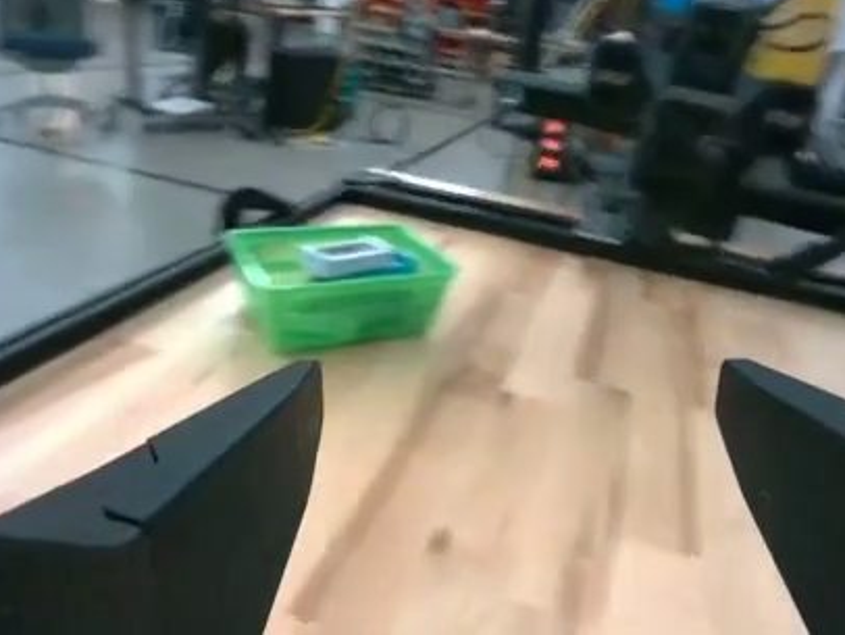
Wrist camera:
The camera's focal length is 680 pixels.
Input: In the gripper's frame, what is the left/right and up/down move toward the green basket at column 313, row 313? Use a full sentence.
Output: The alignment correction needed for the green basket at column 313, row 313 in the gripper's own frame is 11.7 centimetres left and 13.6 centimetres down.
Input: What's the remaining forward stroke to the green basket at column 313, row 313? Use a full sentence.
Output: Along the gripper's pointing direction, the green basket lies ahead of the fingertips by 33.4 centimetres.
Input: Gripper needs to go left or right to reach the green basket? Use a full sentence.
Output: With the gripper as reference, the green basket sits to the left.
